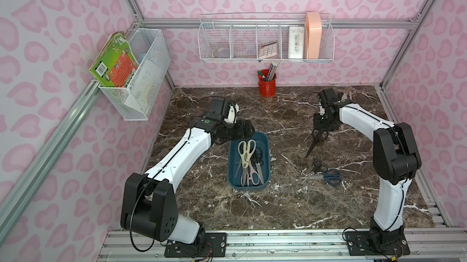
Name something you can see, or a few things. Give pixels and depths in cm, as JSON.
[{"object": "small pink calculator", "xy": [267, 50], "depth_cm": 96.1}, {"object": "white card pack", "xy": [296, 34], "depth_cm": 93.4}, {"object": "clear tape roll", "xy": [220, 53], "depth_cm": 94.5}, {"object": "pink box on shelf", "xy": [314, 25], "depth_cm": 82.6}, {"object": "red pen cup", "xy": [266, 89], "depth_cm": 117.4}, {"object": "blue handled scissors", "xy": [320, 172], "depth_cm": 91.6}]
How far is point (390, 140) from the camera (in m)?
0.54
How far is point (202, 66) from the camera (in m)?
1.18
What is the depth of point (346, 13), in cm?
96.3
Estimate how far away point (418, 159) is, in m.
0.54
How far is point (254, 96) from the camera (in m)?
1.19
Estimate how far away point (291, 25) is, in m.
0.97
